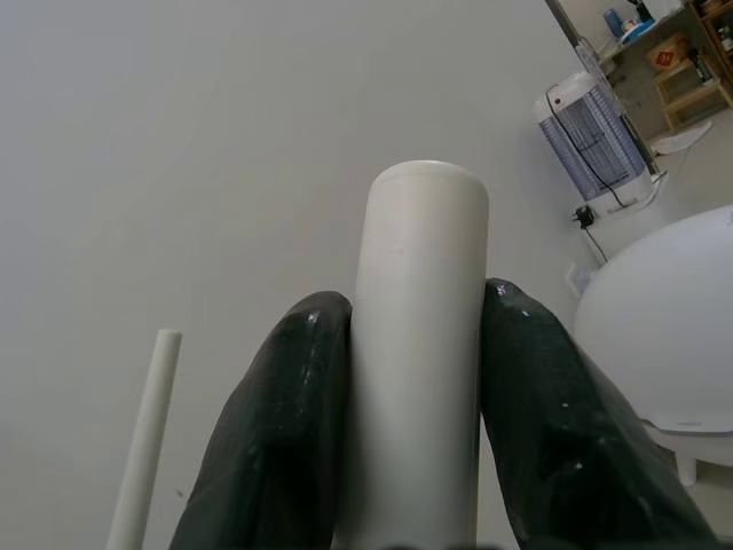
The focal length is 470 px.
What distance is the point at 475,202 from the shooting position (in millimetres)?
91

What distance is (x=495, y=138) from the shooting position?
2.784ft

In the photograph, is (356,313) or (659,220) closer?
(356,313)

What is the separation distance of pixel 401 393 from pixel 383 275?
2.2cm

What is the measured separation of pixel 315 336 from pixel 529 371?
0.03 m

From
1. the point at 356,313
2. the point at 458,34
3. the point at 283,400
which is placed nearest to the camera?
the point at 283,400

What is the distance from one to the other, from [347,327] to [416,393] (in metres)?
0.02

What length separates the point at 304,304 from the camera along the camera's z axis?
0.269 feet

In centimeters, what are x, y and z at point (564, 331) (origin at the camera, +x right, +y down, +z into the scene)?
(3.1, 1.0, 7.3)

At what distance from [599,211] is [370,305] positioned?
3.042ft

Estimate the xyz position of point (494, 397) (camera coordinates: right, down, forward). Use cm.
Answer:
(2.1, 2.1, 7.7)

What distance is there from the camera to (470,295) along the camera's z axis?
0.278 feet

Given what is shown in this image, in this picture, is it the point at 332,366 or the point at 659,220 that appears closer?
the point at 332,366

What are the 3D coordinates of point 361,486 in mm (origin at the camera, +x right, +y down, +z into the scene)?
(-1, 35, 74)

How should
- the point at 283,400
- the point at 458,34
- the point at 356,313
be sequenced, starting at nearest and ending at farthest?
the point at 283,400 → the point at 356,313 → the point at 458,34

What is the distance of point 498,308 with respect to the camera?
0.268 feet

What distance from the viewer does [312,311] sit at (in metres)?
0.08

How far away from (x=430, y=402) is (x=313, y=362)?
2.2 cm

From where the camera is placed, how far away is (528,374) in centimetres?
6.7

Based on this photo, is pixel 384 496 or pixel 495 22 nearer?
pixel 384 496

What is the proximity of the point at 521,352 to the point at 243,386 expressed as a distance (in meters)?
0.04

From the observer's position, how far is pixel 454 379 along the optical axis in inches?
3.11

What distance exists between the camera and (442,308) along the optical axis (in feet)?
0.27
